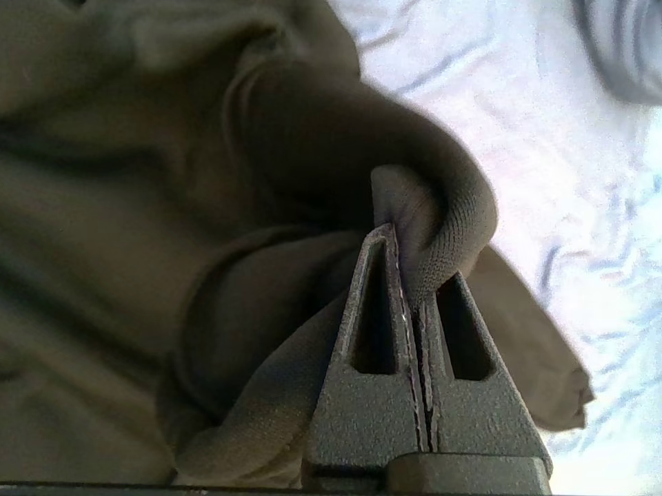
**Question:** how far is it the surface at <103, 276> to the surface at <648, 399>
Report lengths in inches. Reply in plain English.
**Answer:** The real-world distance between the surface at <103, 276> and the surface at <648, 399> is approximately 43.8in.

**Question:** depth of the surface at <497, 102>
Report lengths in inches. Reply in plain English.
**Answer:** The scene depth at the surface at <497, 102> is 23.3in.

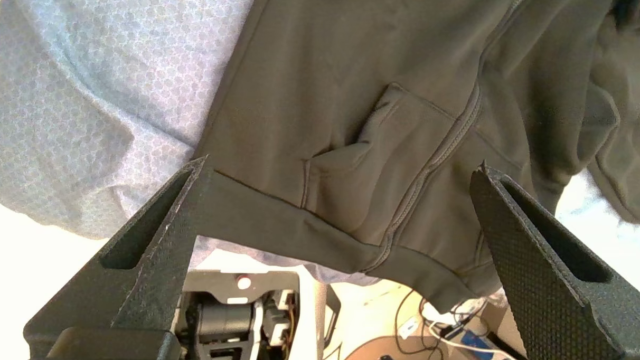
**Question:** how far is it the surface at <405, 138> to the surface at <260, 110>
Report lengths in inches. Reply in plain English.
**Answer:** The real-world distance between the surface at <405, 138> and the surface at <260, 110> is approximately 4.8in.

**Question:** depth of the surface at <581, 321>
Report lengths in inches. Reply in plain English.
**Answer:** The scene depth at the surface at <581, 321> is 2.8in.

